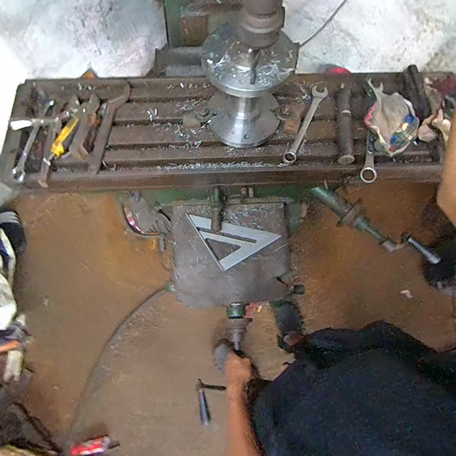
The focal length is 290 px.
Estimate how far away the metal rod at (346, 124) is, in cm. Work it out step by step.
Edges: (343, 84), (346, 165)
Actual span parallel to the image plane ≈ 17.5 cm
Apparent span = √((346 - 343)² + (165 - 84)²) = 81 px
Depth = focal length × actual span / apparent span = 290 × 17.5 / 81 = 62.7 cm
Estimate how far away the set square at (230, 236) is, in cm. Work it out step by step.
Edges: (186, 216), (280, 237)
Actual span parallel to the image plane ≈ 24.8 cm
Apparent span = √((280 - 186)² + (237 - 216)²) = 96 px
Depth = focal length × actual span / apparent span = 290 × 24.8 / 96 = 74.9 cm
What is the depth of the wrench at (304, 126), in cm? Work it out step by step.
Edges: (324, 87), (287, 164)
Actual span parallel to the image plane ≈ 19.2 cm
Apparent span = √((324 - 287)² + (164 - 87)²) = 85 px
Depth = focal length × actual span / apparent span = 290 × 19.2 / 85 = 65.5 cm
